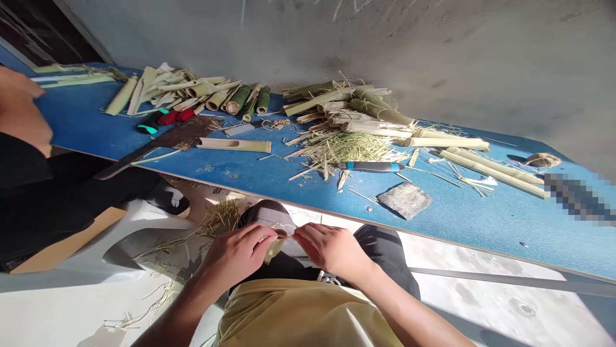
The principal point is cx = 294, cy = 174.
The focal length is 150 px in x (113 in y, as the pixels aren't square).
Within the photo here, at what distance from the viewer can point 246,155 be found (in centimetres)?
36.9

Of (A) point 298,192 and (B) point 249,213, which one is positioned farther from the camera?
(B) point 249,213

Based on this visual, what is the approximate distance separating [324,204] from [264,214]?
319 millimetres

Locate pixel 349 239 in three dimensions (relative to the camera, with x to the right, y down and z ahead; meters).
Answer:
(0.091, 0.143, 0.253)

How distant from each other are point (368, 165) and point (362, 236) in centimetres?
39.9

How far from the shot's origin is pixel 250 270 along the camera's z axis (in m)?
0.234

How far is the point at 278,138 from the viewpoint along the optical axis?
0.426 metres

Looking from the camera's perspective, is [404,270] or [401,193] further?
[404,270]

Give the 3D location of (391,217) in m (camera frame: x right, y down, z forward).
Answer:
(0.186, 0.109, 0.290)

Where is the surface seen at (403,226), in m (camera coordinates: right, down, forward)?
(0.201, 0.127, 0.279)

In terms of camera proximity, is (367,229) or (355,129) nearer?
(355,129)

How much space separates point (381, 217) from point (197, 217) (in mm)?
1189

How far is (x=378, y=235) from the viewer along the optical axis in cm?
56.0

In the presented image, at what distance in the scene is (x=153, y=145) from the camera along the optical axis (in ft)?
1.178

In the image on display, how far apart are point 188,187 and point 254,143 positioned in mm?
1173

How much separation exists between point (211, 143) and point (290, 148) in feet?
0.628

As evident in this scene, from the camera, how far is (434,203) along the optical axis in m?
0.327

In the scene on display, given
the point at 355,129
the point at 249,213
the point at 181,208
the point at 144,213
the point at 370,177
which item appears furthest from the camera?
the point at 181,208

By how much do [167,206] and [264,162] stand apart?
2.863 ft

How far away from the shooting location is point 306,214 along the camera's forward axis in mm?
1168

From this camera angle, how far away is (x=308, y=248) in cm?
26.2

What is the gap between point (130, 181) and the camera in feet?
2.058

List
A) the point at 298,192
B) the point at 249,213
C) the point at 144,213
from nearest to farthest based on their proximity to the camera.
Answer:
the point at 298,192, the point at 249,213, the point at 144,213
